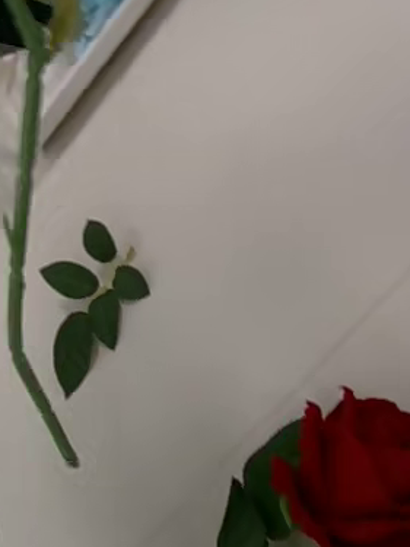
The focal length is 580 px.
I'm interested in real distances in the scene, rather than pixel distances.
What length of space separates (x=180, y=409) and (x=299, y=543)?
5.09 inches

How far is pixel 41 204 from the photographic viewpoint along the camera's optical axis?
0.644 metres

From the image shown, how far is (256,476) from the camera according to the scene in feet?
1.034

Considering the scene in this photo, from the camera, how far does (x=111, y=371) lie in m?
0.461

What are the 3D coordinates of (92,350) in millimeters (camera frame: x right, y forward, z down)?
(-96, 485, 66)

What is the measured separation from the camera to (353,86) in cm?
42.6

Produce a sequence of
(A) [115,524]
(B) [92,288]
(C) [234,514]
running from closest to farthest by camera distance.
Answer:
(C) [234,514] < (A) [115,524] < (B) [92,288]

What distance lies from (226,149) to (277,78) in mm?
71

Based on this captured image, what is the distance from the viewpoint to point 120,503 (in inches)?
15.71

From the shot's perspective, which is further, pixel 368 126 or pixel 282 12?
pixel 282 12

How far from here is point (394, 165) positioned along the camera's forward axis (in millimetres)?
376

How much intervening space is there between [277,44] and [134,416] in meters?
0.333

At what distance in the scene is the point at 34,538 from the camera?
1.438ft

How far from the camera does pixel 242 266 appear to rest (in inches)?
16.56

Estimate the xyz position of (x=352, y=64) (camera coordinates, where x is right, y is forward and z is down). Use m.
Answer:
(0.109, 0.435, -0.154)

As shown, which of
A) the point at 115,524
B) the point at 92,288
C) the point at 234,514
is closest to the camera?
the point at 234,514

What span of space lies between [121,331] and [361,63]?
0.906 feet

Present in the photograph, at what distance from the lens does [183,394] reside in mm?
405

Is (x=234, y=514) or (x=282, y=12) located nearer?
(x=234, y=514)

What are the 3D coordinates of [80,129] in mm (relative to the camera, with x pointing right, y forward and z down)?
(-142, 659, -165)

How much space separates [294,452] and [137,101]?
1.385ft

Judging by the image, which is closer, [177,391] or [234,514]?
[234,514]

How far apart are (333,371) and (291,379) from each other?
0.029m
